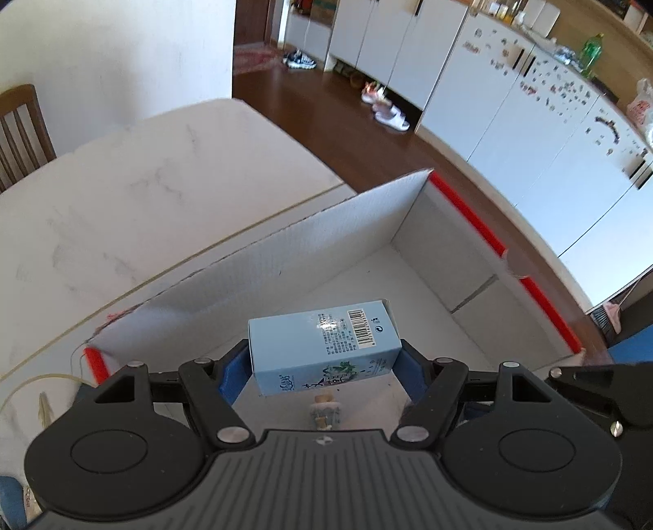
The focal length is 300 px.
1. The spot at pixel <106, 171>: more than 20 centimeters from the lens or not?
Yep.
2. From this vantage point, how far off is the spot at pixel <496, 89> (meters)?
Close to 1.213 meters.
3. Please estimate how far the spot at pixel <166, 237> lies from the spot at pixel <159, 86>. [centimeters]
It's about 90.6 centimeters.
